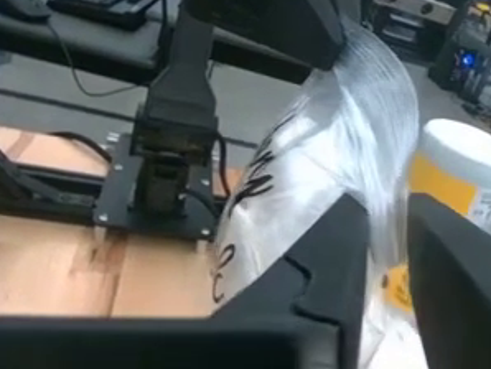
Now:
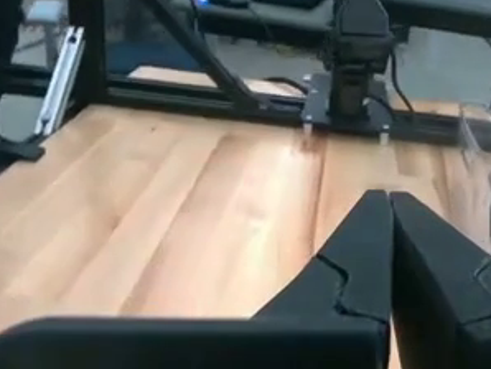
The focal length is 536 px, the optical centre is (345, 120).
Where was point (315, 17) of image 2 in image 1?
[135, 46]
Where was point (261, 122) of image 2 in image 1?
[32, 217]
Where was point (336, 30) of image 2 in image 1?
[150, 111]
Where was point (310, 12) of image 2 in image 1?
[129, 37]
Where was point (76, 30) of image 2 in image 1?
out of view
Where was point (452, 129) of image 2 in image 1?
hidden
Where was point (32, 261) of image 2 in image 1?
out of view
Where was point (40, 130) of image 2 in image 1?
out of view
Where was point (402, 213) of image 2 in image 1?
on the gripper
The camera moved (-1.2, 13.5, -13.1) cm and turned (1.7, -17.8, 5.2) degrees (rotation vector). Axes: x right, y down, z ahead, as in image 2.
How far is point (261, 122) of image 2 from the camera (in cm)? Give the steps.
Same point in image 1: (32, 217)
Lens distortion: small
With the camera's turn undone = (32, 217) rotated by (-1.7, 17.8, -5.2) degrees = (234, 240)
Disparity in y = 240 - 122 = 118 px
Pixels from centre = 240 - 120 = 120 px
Depth = (focal length * move down - pixels from centre * move ahead) / disparity = (536 * 13.5 - 120 * (-13.1)) / 118 = (7236 - (-1572)) / 118 = 8808 / 118 = 74.6 cm
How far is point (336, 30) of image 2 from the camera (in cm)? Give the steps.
Same point in image 1: (150, 111)
Lens distortion: small
With the camera's turn undone = (150, 111) rotated by (-1.7, 17.8, -5.2) degrees = (325, 136)
Disparity in y = 136 - 30 = 106 px
Pixels from centre = 136 - 120 = 16 px
Depth = (focal length * move down - pixels from centre * move ahead) / disparity = (536 * 13.5 - 16 * (-13.1)) / 106 = (7236 - (-209.6)) / 106 = 7445.6 / 106 = 70.2 cm
